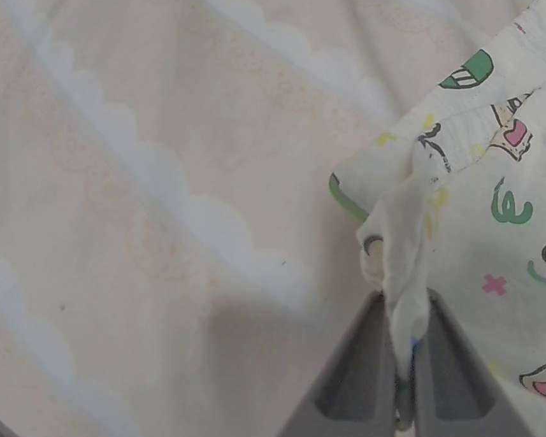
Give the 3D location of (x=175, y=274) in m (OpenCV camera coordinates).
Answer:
(-0.033, 0.019, 0.118)

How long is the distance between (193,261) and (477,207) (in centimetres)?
9.6

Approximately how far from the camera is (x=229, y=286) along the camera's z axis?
116 millimetres

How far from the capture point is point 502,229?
0.302 feet

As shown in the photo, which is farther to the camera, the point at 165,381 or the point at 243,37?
the point at 243,37

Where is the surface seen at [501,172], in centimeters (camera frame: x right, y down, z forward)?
(7.8, -1.3, 9.6)

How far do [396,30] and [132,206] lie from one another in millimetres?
134

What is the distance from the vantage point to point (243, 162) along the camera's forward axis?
124mm

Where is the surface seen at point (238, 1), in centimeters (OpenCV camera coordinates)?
(-2.3, -10.0, 14.1)

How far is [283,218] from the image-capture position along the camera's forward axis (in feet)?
0.390

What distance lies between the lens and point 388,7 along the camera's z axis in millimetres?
134

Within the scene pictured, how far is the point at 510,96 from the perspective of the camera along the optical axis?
10.2cm

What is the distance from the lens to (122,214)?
12.4 centimetres

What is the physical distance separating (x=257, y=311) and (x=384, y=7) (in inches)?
5.73

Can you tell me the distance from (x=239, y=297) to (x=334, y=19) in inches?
4.73

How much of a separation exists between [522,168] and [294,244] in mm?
86

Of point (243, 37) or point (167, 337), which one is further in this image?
point (243, 37)

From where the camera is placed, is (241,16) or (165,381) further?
(241,16)

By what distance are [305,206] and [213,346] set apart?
0.181ft

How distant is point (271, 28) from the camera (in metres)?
0.136

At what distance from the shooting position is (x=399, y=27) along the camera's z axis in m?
0.130
